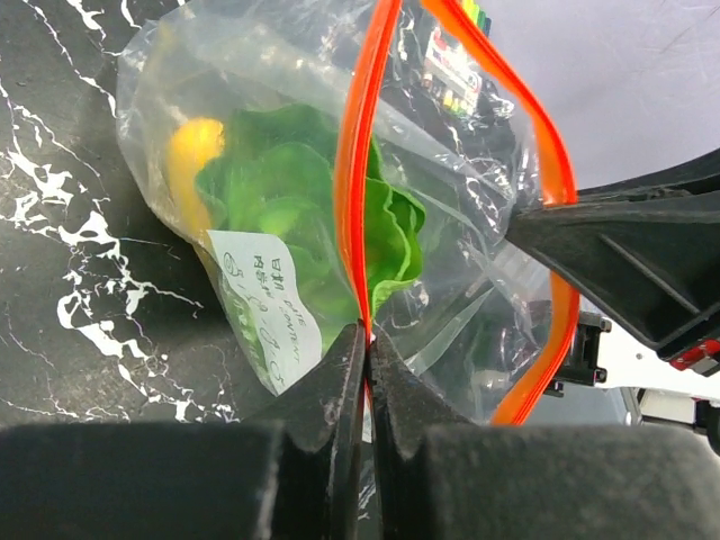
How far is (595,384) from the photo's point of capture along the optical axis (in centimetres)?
42.8

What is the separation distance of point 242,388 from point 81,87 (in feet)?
0.766

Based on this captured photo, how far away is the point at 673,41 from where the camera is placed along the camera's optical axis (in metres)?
0.499

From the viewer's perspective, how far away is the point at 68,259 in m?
0.303

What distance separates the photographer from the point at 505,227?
209 millimetres

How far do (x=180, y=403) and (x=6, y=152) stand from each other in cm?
19.0

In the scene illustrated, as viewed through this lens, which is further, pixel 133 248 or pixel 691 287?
pixel 133 248

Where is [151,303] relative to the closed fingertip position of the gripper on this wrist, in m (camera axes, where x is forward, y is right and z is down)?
(0.185, -0.144, 0.002)

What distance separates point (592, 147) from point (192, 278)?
524 mm

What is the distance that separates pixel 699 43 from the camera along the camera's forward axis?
1.595 feet

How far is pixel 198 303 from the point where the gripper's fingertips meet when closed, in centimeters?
23.8

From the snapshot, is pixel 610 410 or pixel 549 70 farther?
pixel 610 410

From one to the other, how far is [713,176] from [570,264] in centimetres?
6.1

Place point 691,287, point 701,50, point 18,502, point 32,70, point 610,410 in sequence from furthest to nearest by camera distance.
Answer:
1. point 610,410
2. point 701,50
3. point 32,70
4. point 691,287
5. point 18,502

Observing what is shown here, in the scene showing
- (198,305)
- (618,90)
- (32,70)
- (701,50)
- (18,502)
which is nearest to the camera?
(18,502)

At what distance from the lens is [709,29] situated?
0.475 m

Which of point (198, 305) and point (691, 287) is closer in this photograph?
point (691, 287)

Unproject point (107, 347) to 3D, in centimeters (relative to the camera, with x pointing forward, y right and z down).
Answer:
(31.5, -16.3, 5.0)

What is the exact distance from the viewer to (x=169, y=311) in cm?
34.2

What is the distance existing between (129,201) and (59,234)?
4.7cm

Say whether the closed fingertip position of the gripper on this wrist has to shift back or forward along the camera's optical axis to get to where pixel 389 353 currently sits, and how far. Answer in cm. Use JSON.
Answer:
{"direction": "back", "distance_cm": 3.3}

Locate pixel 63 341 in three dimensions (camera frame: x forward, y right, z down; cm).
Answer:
(30.0, -18.2, 4.4)

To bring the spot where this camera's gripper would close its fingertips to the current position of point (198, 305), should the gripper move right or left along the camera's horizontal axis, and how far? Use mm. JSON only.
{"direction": "left", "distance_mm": 119}

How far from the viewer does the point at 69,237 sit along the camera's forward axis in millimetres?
304

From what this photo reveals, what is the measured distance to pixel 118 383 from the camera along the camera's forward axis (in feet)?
1.048

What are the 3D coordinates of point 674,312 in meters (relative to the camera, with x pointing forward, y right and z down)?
(0.195, 0.129, 0.017)

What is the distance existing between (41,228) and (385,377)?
28.0 cm
